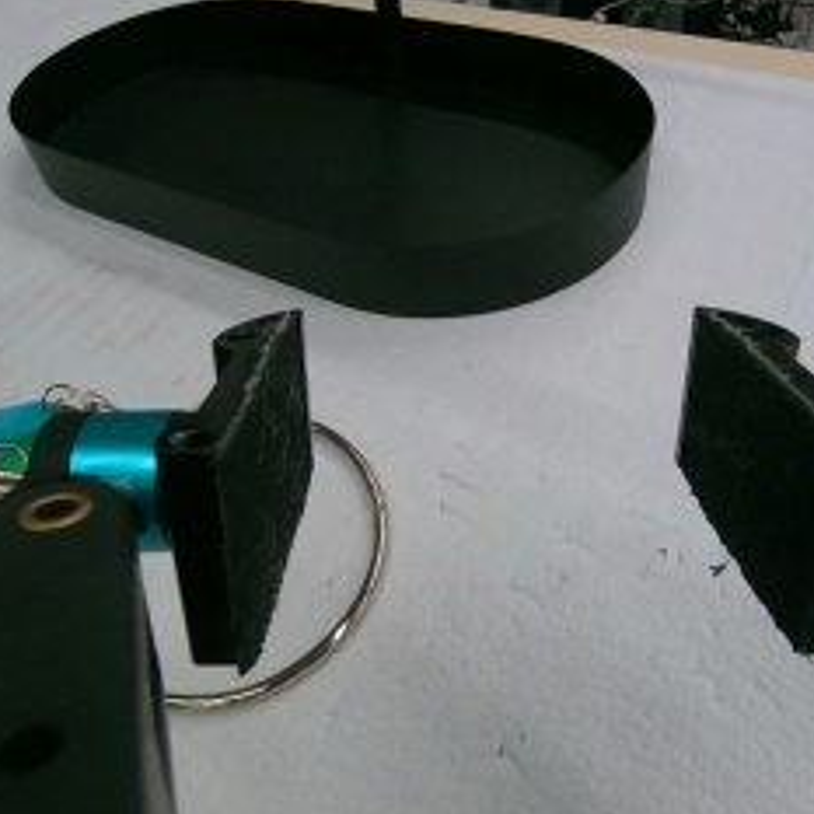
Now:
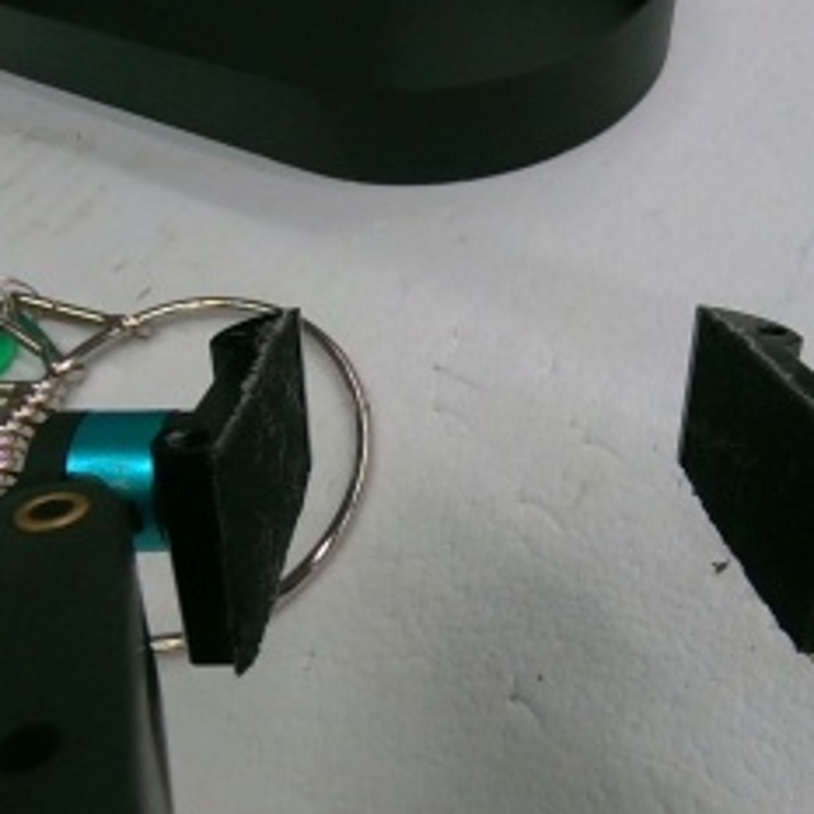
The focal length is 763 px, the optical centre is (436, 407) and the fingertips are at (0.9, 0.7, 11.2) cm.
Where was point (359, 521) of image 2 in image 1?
[375, 604]
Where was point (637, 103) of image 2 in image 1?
[616, 252]
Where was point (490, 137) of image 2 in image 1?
[492, 279]
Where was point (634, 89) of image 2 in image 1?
[614, 241]
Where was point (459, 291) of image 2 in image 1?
[463, 410]
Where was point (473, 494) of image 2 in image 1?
[471, 582]
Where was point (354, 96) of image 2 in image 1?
[379, 247]
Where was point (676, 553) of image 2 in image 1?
[638, 635]
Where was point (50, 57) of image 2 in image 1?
[121, 201]
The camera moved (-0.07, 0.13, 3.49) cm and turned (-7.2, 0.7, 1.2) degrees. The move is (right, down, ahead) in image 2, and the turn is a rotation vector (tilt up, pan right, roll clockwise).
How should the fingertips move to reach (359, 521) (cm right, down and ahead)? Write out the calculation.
Match in image 1: (375, 604)
Lens distortion: small, but there's too little parallax to triangulate reliably
Depth ≈ 15.6 cm
Right of the camera = (x - centre x) · depth / focal length = (359 - 436) · 15.6 / 763 = -1.6 cm
Down from the camera = (y - centre y) · depth / focal length = (521 - 407) · 15.6 / 763 = 2.3 cm
From the fingertips = (right, down, depth) - fingertips = (-1.6, 2.3, 15.6) - (0.9, 0.7, 11.2) = (-2.5, 1.6, 4.4) cm
Would closing now pinch that exact spot? no
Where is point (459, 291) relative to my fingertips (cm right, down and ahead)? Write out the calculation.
Match in image 1: (463, 410)
Lens distortion: small
Corrected for the turn = (463, 410) rotated by (7.2, -0.7, -1.2) degrees = (453, 313)
Disparity in y = 313 - 291 = 22 px
Pixels from centre = 313 - 407 = -94 px
Depth = (focal length · move down - pixels from centre · move ahead) / disparity = (763 · 0.13 - (-94) · 3.49) / 22 = (99.19 - (-328.06)) / 22 = 427.25 / 22 = 19.4 cm
Right of the camera = (x - centre x) · depth / focal length = (459 - 436) · 19.4 / 763 = 0.6 cm
Down from the camera = (y - centre y) · depth / focal length = (291 - 407) · 19.4 / 763 = -2.9 cm
From the fingertips = (right, down, depth) - fingertips = (0.6, -2.9, 19.4) - (0.9, 0.7, 11.2) = (-0.3, -3.6, 8.2) cm
Would closing now pinch that exact spot? no
